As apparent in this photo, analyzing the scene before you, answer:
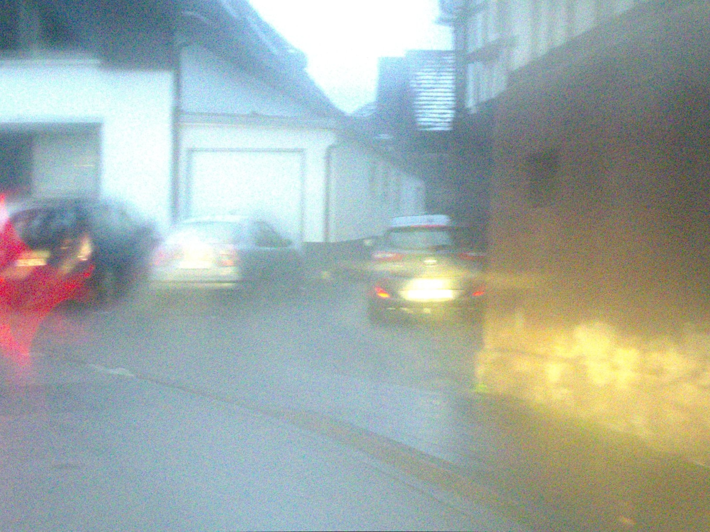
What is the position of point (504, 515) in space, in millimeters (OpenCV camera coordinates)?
(787, 1306, 8014)

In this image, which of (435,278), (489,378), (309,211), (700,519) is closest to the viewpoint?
(700,519)

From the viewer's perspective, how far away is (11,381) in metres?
14.9

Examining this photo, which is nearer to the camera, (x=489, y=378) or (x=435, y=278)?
(x=489, y=378)

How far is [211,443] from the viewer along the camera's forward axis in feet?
35.7

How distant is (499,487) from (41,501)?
8.51ft

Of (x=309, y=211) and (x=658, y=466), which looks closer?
(x=658, y=466)

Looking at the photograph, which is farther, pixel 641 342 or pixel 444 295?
pixel 444 295

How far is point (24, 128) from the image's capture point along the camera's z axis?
96.8 ft

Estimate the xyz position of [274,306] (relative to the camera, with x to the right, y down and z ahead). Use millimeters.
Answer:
(-1219, 609, 23043)

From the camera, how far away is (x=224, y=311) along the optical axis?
23.2 meters

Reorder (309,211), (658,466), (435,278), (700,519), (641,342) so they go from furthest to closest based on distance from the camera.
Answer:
(309,211)
(435,278)
(641,342)
(658,466)
(700,519)

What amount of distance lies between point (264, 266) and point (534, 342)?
1088cm

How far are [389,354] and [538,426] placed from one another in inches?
215

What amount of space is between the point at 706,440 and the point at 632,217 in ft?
6.21

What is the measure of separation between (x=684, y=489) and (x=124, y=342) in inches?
446

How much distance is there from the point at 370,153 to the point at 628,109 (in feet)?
67.2

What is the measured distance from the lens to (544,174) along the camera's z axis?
40.2ft

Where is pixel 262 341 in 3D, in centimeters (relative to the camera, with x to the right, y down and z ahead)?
(-115, 93, 1882)

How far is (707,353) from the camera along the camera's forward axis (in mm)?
8945

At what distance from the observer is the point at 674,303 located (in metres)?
9.49

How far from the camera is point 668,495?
8292mm

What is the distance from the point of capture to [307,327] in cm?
2078
